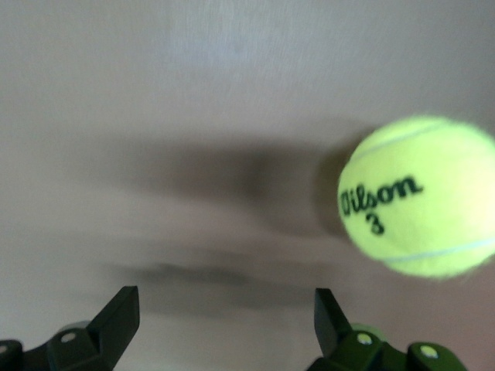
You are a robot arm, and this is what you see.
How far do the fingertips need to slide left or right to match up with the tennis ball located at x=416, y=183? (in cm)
right: 6.9 centimetres
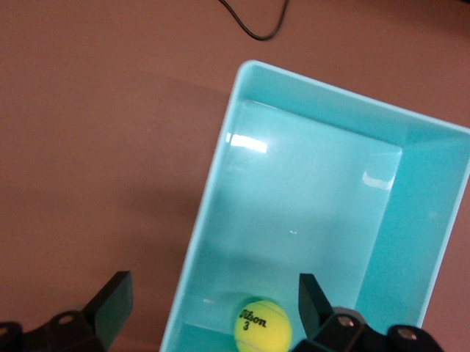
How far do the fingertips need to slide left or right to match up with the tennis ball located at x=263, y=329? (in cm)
right: 4.1 centimetres
